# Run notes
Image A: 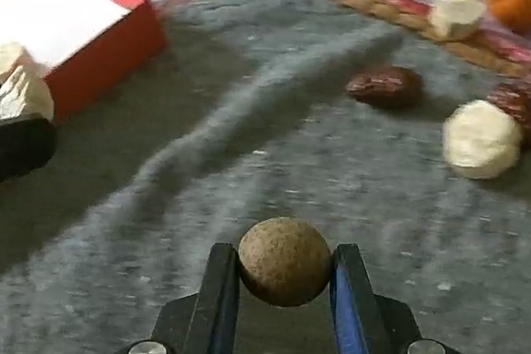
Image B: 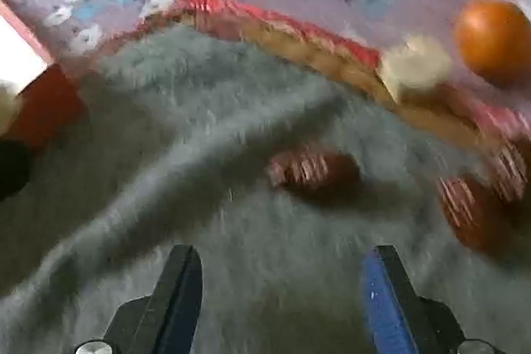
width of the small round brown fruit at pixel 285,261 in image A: 2.3 centimetres
